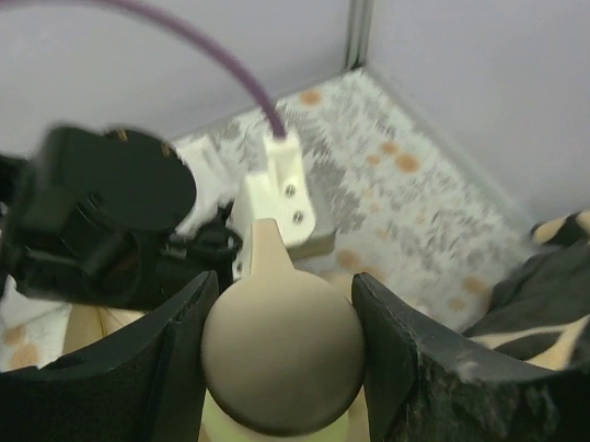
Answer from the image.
> Which has the larger distance to the camera, the spot at x=587, y=184 or the spot at x=192, y=395?
spot at x=587, y=184
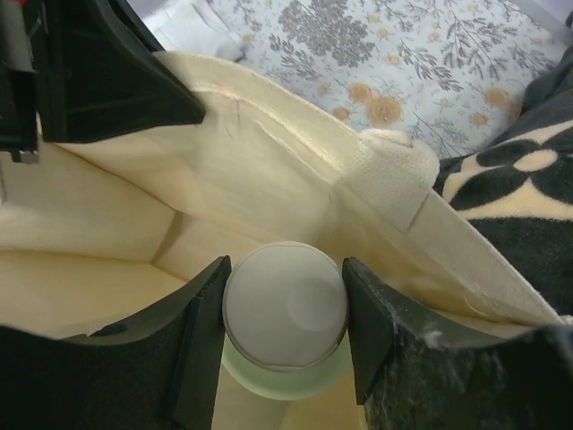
> Which has the larger distance to the camera, the spot at x=18, y=391 or the spot at x=464, y=143?
spot at x=464, y=143
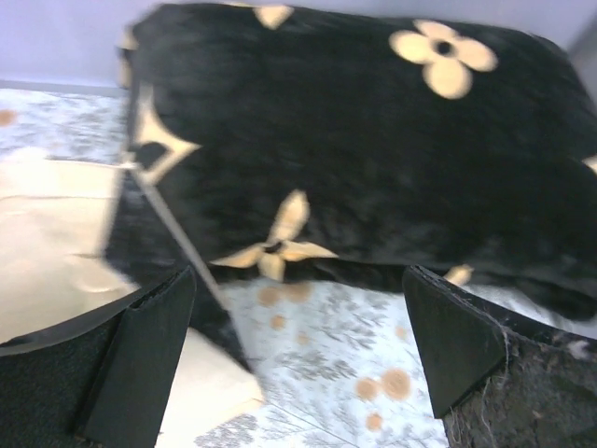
> Which has the larger distance to the camera, the spot at x=350, y=373 or the spot at x=572, y=149?
spot at x=350, y=373
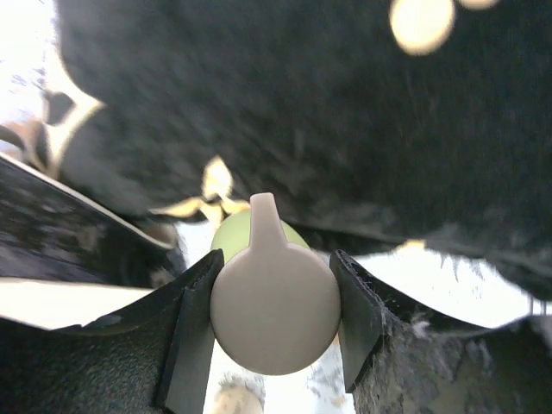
> Which has the larger distance to the camera, the spot at x=260, y=334 or the spot at x=130, y=118?
spot at x=130, y=118
